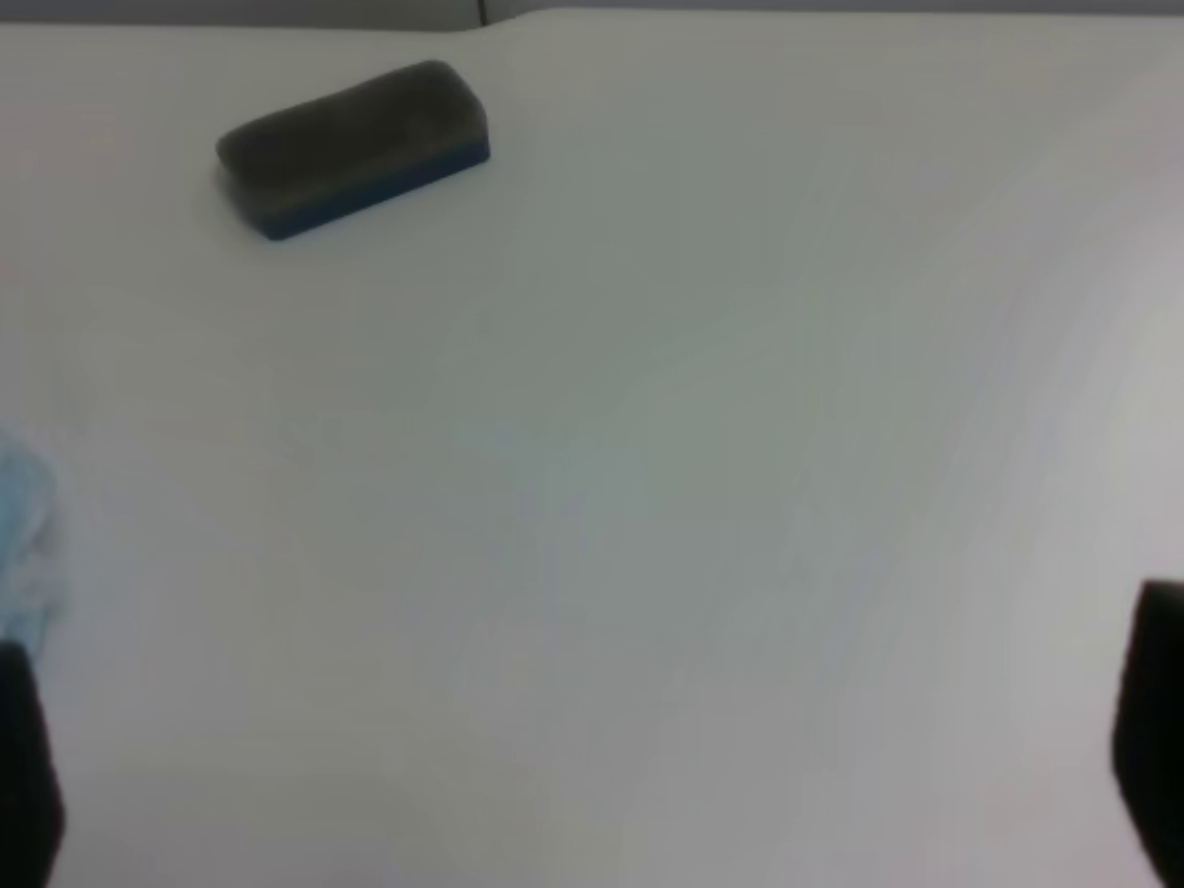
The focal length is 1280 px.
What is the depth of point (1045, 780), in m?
0.383
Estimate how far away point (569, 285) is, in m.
0.518
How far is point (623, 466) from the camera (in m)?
0.459
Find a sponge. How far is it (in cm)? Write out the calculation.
Location: (326, 157)
Endpoints: (233, 193), (477, 100)
Apparent size = sqrt((477 - 233)**2 + (193 - 100)**2) = 261 px
Actual size ~ 11.3 cm
Depth = focal length * actual size / apparent size = 1280 * 11.3 / 261 = 55.4 cm
